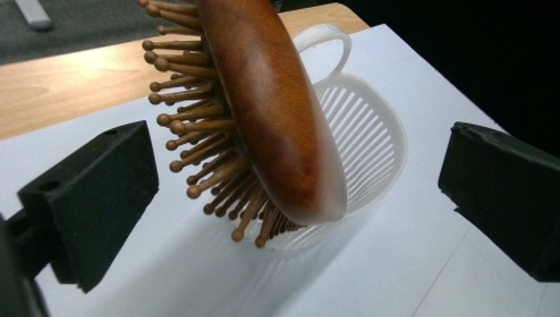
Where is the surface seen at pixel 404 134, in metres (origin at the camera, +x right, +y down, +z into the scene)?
(0.094, -0.018, 0.213)

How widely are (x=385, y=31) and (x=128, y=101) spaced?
0.44 m

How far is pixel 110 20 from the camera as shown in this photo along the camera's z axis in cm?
118.0

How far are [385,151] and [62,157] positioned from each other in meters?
0.25

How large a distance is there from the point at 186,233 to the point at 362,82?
18.5 cm

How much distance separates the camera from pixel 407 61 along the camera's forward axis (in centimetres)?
47.2

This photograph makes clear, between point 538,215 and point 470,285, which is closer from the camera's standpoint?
point 538,215

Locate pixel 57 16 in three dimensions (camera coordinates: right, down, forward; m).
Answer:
(-0.855, -0.547, 1.096)

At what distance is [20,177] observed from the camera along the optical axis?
204 mm

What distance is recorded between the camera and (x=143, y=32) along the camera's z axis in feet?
3.96

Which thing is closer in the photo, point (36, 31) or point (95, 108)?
point (95, 108)

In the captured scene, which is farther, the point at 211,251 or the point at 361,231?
the point at 361,231

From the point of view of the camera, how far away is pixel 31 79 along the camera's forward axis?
0.874 feet

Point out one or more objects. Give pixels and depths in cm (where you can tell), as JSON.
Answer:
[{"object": "brown wooden hairbrush", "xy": [264, 105]}, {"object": "white basket", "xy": [369, 131], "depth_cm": 24.3}]

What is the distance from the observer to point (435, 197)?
1.059 ft

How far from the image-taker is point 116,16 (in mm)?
1206

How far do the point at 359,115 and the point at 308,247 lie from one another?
0.12 meters

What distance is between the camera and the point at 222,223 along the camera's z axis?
232 millimetres
